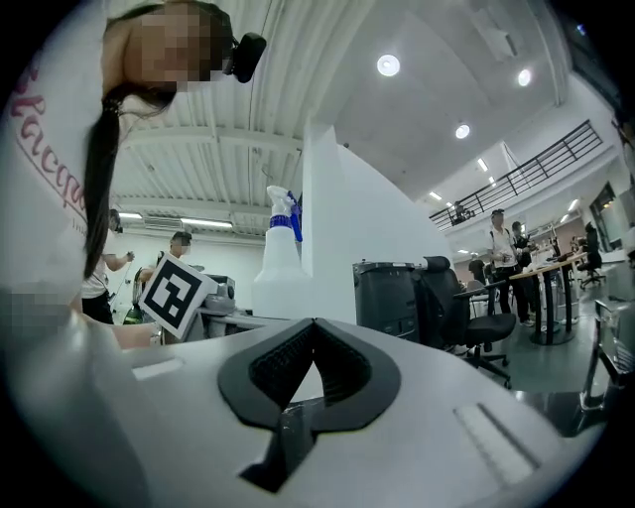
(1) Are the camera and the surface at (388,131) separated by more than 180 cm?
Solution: yes
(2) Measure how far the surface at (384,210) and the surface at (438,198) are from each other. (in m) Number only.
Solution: 6.678
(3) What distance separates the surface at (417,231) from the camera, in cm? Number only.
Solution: 239.1
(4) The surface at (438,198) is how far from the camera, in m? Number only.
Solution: 6.063
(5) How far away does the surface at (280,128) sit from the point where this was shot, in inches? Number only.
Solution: 54.1
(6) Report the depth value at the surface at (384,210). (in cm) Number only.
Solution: 208.1
